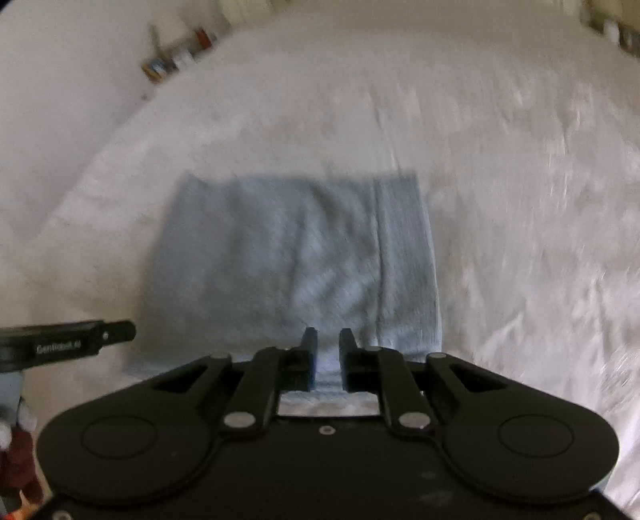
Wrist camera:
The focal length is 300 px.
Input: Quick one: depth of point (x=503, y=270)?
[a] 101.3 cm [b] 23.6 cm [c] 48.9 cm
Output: b
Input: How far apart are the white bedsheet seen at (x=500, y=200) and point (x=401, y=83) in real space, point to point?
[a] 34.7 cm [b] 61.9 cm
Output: a
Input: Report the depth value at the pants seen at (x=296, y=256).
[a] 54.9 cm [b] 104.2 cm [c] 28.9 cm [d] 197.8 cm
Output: c
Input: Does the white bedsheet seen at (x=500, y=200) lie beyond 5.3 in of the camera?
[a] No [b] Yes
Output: b
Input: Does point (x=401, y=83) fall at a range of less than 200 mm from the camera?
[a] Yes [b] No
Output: b
